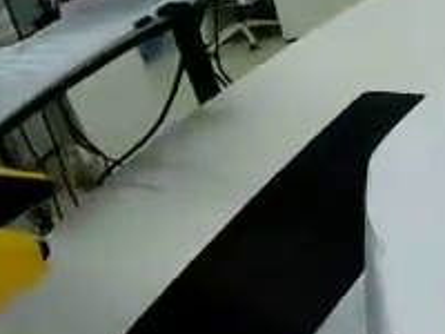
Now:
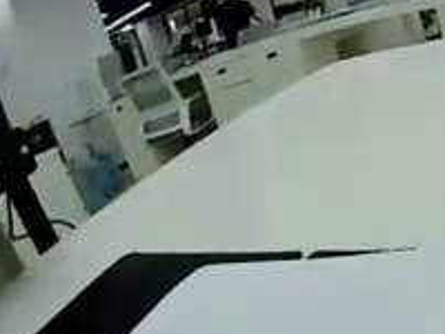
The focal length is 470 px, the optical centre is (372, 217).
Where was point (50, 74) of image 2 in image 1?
out of view
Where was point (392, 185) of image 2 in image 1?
out of view
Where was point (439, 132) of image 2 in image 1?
out of view
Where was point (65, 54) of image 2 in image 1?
out of view
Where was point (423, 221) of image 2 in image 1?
out of view
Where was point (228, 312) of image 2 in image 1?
out of view
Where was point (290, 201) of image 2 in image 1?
out of view
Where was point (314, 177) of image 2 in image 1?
out of view
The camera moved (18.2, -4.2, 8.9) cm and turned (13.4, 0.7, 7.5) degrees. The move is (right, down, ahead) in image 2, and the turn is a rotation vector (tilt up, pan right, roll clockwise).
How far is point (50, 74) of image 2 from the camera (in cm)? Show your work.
Match in image 1: out of view, so can't triangulate
Depth by eye ≈ 346.8 cm
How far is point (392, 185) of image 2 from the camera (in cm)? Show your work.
Match in image 1: out of view, so can't triangulate
Depth by eye ≈ 31.5 cm
